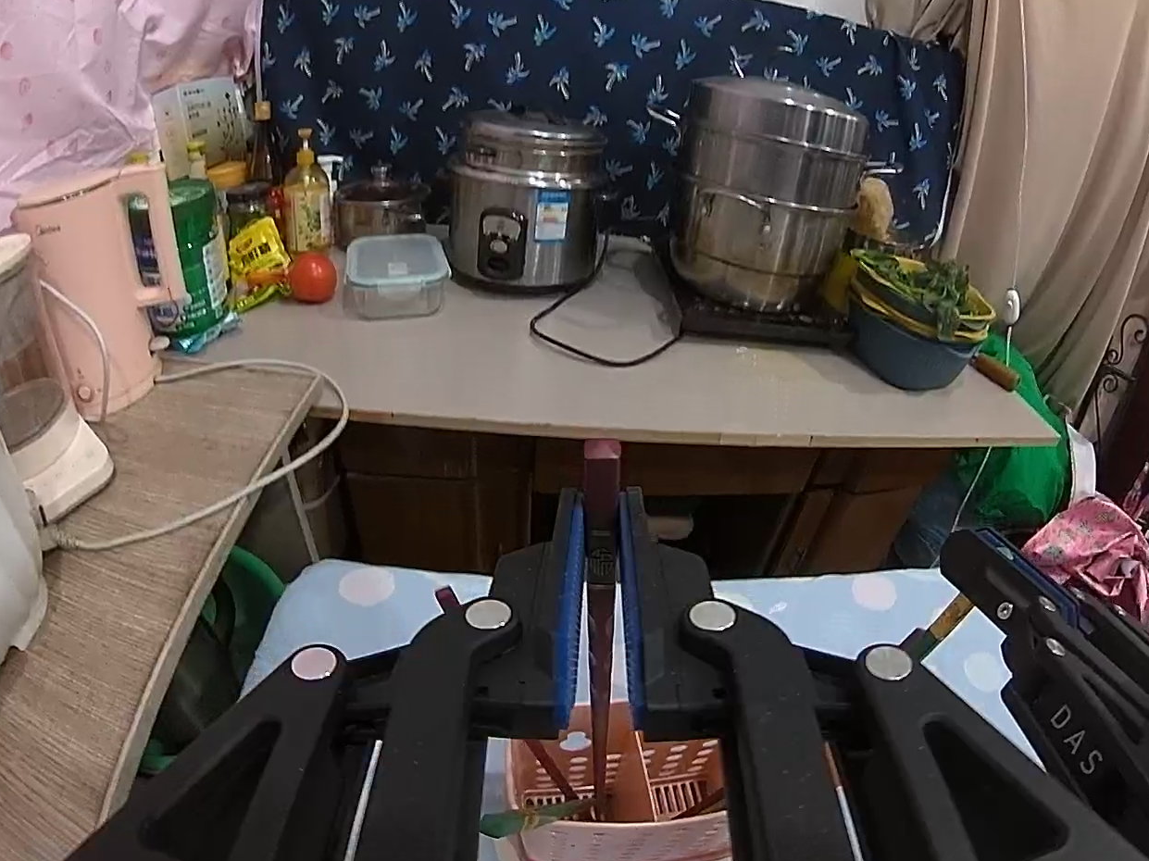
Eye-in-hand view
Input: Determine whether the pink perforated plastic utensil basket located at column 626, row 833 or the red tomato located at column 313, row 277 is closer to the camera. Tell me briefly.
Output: That's the pink perforated plastic utensil basket.
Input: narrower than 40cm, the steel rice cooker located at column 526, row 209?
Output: Yes
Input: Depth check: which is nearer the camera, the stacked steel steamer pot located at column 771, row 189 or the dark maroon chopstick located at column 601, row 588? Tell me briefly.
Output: the dark maroon chopstick
